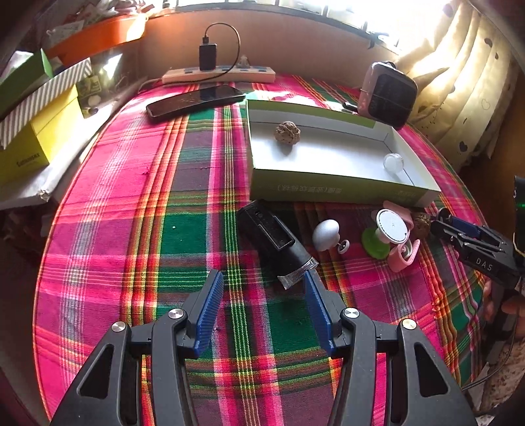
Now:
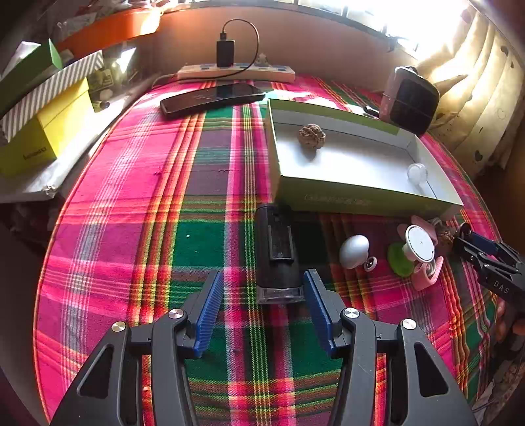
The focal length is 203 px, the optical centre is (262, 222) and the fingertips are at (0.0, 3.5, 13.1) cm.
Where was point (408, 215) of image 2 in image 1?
[382, 201]
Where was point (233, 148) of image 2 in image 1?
[214, 147]
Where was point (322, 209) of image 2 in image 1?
[297, 199]
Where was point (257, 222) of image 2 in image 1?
[235, 211]
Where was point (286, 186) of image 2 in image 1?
[261, 178]
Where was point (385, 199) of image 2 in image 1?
[360, 187]
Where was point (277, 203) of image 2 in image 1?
[254, 195]
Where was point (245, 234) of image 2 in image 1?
[225, 224]
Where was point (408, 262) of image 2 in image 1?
[382, 245]
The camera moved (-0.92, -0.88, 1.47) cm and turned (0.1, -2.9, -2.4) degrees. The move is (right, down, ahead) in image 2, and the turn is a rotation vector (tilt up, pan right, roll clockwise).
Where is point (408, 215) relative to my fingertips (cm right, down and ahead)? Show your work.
In image 1: (382, 201)
Lens distortion: too large to triangulate
Depth ≈ 16.4 cm
Right of the camera ≈ 14.5 cm
Down from the camera ≈ -0.8 cm
From the fingertips = (right, down, depth) - fingertips = (14.5, -0.8, 16.4) - (0.0, 3.5, 13.1) = (14.5, -4.3, 3.3) cm
Between the fingers? no
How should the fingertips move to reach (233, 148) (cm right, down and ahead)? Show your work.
In image 1: (214, 147)
Lens distortion: small
Without the rotation = (214, 147) rotated by (-0.1, 2.9, 2.4) degrees = (228, 146)
Disparity in x = 228 - 233 = -5 px, too small to triangulate
Depth ≈ 20.1 cm
Right of the camera ≈ -3.0 cm
Down from the camera ≈ -7.8 cm
From the fingertips = (right, down, depth) - fingertips = (-3.0, -7.8, 20.1) - (0.0, 3.5, 13.1) = (-3.0, -11.3, 7.0) cm
Between the fingers? no
